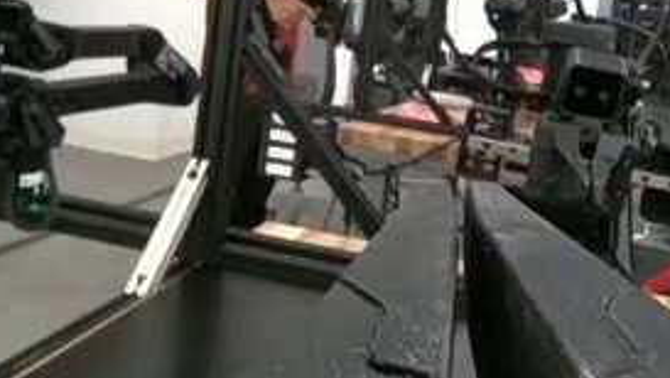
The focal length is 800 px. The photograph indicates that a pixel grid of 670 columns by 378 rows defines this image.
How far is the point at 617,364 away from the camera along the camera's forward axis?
6.1cm

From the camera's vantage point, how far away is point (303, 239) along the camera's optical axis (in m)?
0.95

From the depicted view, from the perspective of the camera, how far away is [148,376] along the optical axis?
61.2 cm

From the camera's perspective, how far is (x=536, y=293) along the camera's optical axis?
73mm

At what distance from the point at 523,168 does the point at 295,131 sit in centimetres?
29.8

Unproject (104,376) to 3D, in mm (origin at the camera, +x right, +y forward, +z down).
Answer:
(-163, 607, 132)

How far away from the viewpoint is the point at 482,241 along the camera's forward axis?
0.295 ft

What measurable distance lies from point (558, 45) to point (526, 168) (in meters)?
0.12

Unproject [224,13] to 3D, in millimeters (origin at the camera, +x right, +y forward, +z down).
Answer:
(-112, 820, -181)

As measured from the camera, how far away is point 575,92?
0.59m

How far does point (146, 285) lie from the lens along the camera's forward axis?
0.77 metres

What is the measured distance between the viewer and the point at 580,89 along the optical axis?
59.4 cm

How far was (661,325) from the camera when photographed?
66 mm

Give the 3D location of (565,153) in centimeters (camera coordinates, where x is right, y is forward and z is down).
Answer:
(16.3, 55.6, -2.5)

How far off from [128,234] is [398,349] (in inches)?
34.37
